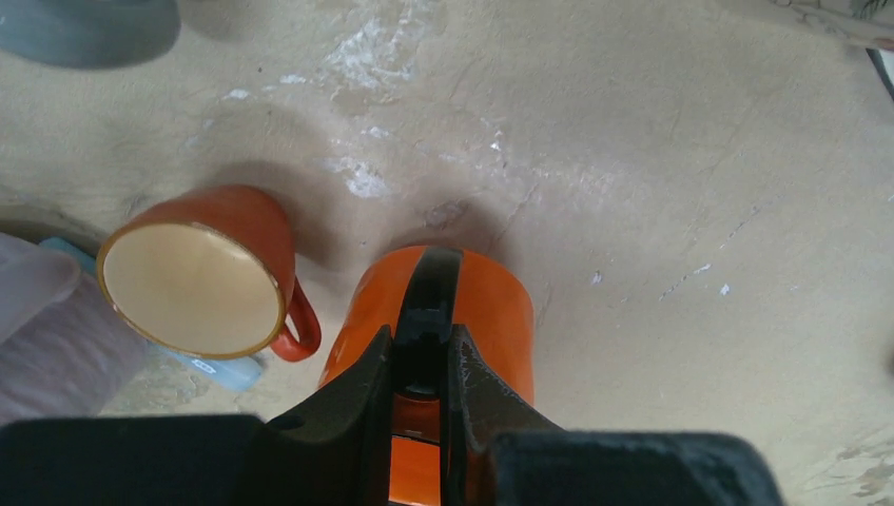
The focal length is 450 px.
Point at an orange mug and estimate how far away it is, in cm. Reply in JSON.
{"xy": [199, 285], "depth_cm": 16.0}
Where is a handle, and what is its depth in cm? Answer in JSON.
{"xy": [293, 348], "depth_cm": 18.6}
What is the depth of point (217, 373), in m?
0.245
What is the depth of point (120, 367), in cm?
20.8
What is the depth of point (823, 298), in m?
0.244
